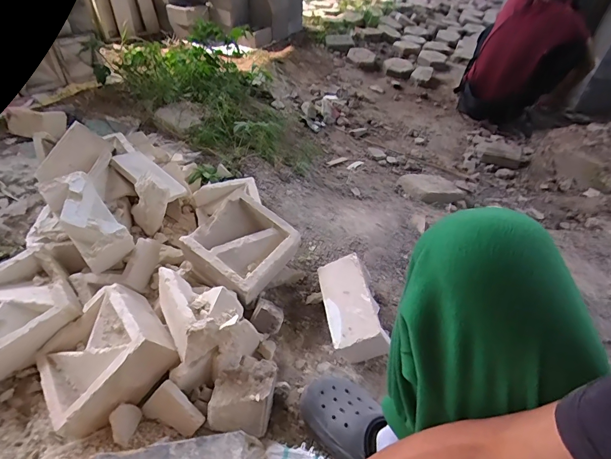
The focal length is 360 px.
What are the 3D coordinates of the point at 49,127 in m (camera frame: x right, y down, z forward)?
(-0.908, -0.361, 1.267)

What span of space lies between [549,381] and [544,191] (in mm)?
1516

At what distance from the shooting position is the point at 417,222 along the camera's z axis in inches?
43.05

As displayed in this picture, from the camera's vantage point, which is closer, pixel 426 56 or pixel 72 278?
pixel 72 278

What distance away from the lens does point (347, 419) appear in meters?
0.598

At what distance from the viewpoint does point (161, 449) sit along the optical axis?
565mm

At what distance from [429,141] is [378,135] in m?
0.264

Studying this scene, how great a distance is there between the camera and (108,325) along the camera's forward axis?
0.672m

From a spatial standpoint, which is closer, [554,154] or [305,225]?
[305,225]

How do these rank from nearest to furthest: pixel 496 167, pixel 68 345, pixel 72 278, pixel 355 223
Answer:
pixel 68 345 < pixel 72 278 < pixel 355 223 < pixel 496 167

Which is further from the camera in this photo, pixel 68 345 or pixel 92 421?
pixel 68 345

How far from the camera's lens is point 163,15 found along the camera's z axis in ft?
7.158

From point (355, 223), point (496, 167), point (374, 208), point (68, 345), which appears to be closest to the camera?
point (68, 345)

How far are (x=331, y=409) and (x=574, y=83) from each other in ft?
7.910

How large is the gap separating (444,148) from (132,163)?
1.493m

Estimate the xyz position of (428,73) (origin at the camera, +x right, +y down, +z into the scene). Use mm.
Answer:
(813, -1036, 2367)

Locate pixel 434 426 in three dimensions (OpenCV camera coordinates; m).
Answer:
(0.121, 0.185, 0.336)

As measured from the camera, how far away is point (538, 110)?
2094mm

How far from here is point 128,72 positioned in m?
1.433

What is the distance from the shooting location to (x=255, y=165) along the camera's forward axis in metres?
1.192

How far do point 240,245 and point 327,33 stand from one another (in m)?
1.982

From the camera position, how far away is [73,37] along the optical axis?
4.900 feet

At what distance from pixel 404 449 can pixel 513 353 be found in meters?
0.135
